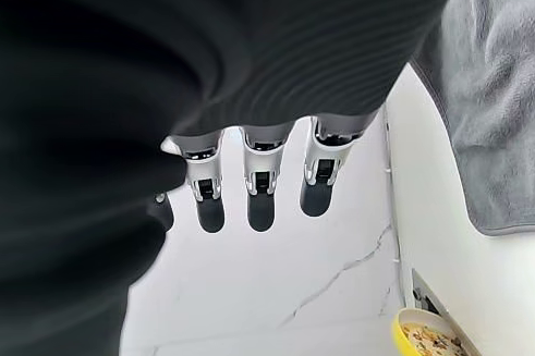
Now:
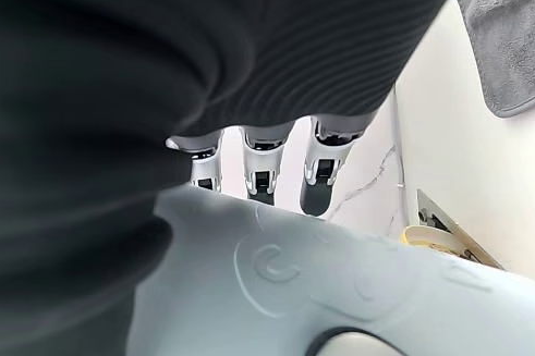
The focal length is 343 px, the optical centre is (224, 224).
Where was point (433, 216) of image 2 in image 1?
[426, 297]
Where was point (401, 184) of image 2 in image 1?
[397, 260]
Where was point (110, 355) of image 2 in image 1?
on the gripper
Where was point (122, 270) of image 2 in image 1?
on the gripper
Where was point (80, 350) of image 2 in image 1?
on the gripper
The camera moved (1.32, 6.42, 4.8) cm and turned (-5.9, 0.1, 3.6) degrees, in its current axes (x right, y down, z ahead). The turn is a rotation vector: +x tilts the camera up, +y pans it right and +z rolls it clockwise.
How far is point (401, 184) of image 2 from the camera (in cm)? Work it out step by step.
Match in image 1: (397, 260)
Lens distortion: small
Without the rotation = (397, 260) rotated by (5.9, -0.1, -3.6) degrees = (396, 214)
Disparity in y = 214 - 184 = 30 px
Pixels from centre = 214 - 224 = -10 px
Depth = (focal length * move down - pixels from centre * move ahead) / disparity = (343 * 6.42 - (-10) * 4.8) / 30 = (2202.06 - (-48)) / 30 = 2250.06 / 30 = 75.0 cm
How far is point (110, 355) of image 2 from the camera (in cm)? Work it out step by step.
Match in image 1: it moves with the camera, so can't triangulate
Estimated depth: about 6.9 cm
